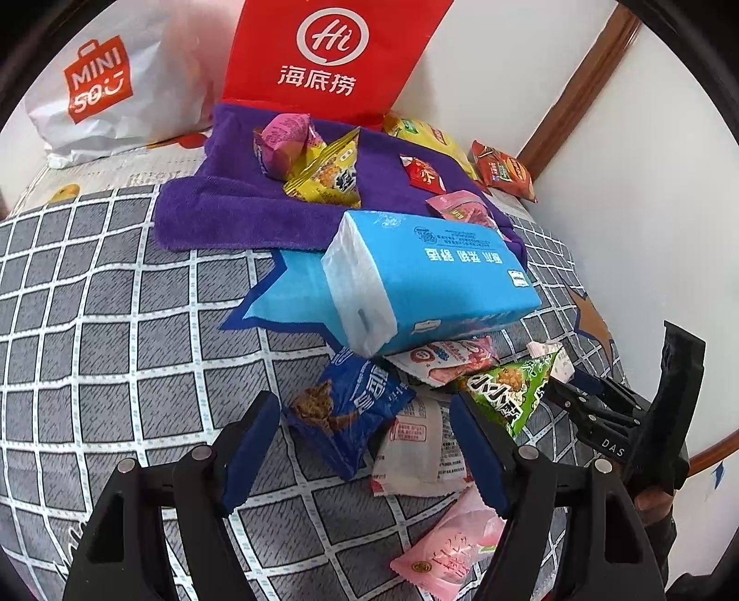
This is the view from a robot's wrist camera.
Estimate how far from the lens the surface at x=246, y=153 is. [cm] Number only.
23.0

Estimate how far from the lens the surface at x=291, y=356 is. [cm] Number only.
16.3

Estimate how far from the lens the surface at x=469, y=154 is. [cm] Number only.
54.2

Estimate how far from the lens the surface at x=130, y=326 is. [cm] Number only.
12.9

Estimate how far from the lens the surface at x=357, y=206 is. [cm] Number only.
22.3

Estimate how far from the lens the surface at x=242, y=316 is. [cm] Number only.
16.3

